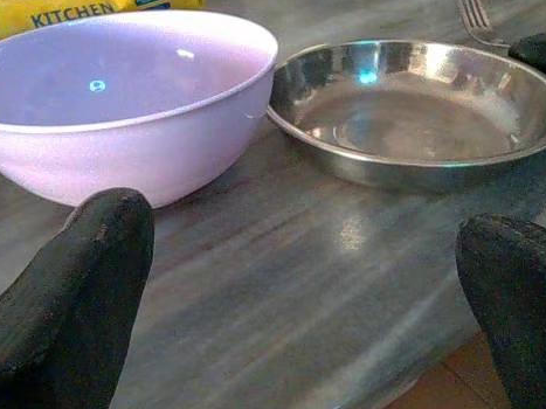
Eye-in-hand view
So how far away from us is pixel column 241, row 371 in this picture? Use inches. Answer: 5.9in
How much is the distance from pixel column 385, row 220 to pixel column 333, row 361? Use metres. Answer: 0.076m
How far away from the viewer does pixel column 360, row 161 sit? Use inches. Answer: 8.1in
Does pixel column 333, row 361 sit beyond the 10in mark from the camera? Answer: no
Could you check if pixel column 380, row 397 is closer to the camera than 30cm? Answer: yes
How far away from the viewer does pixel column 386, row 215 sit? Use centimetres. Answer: 21.1cm
